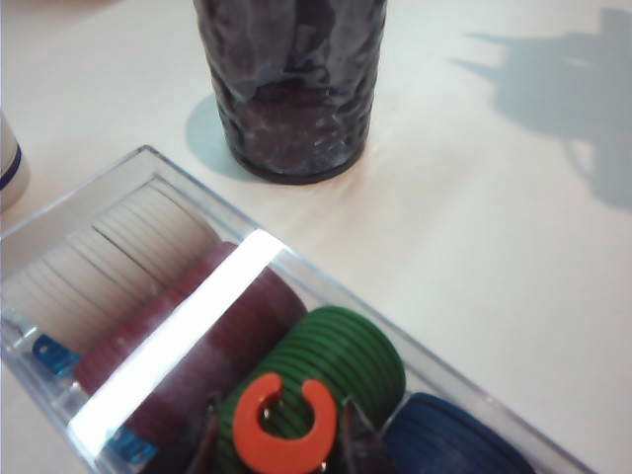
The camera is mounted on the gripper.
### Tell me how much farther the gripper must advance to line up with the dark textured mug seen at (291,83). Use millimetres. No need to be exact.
The approach depth from the fingertips to the dark textured mug seen at (291,83) is about 110 millimeters.

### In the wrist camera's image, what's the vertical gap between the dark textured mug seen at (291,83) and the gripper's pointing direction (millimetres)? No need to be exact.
The up/down offset of the dark textured mug seen at (291,83) from the tool axis, in the tool frame, is 48 millimeters up.

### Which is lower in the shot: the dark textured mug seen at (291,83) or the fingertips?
In the shot, the fingertips appear lower than the dark textured mug seen at (291,83).

